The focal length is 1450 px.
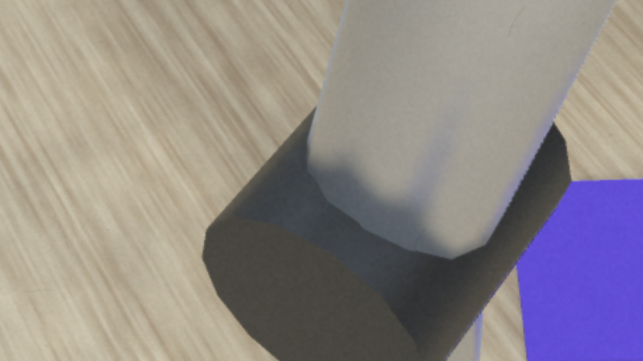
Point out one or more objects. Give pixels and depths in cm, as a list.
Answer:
- tile (636, 277): 58.9 cm

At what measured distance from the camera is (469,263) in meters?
0.353

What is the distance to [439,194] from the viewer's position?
32.0 centimetres

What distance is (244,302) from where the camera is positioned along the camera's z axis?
1.249ft

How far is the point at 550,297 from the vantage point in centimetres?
58.5

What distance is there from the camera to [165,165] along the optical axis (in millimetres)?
645

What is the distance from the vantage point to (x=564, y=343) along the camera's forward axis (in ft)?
1.874

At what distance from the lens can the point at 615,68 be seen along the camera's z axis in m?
0.669
